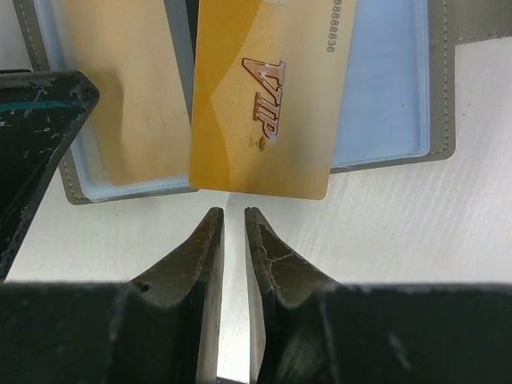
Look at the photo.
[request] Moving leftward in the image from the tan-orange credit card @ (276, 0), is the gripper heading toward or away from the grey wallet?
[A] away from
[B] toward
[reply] A
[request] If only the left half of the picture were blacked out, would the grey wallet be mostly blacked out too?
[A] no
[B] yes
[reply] A
